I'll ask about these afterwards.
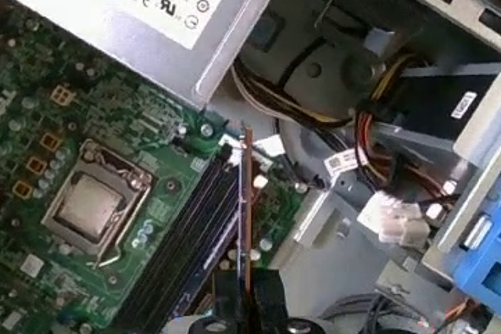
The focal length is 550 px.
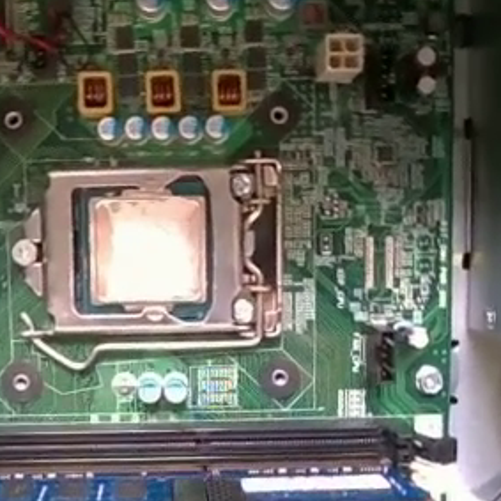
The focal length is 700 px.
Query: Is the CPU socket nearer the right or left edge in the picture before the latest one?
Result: left
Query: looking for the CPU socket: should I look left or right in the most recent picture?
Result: left
